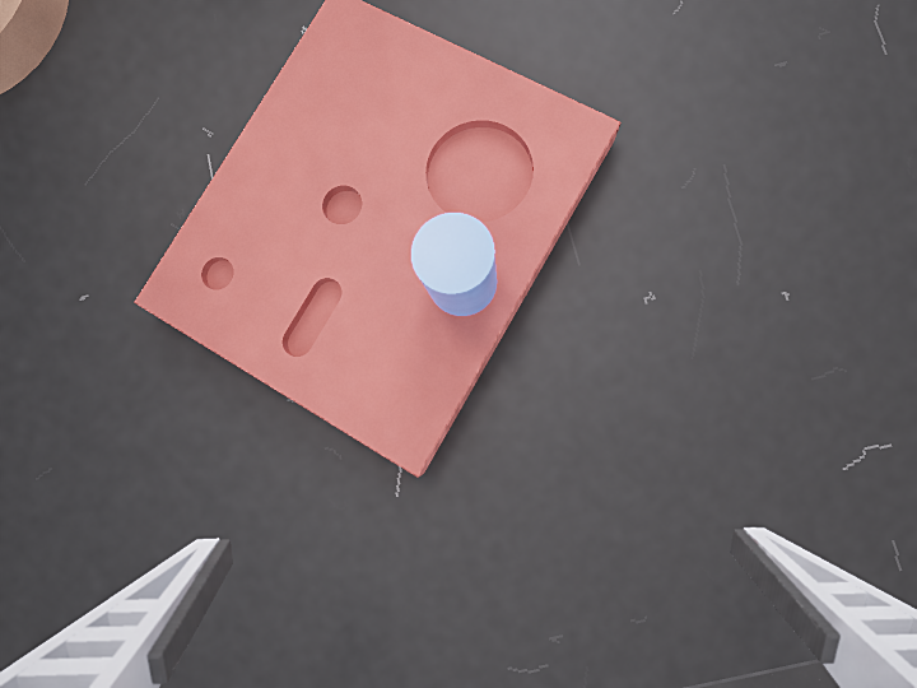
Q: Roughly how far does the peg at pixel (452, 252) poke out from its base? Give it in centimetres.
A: 3
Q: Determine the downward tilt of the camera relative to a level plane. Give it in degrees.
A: 81
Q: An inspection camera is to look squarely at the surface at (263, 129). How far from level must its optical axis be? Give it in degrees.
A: 90
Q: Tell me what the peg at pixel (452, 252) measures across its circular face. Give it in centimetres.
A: 2
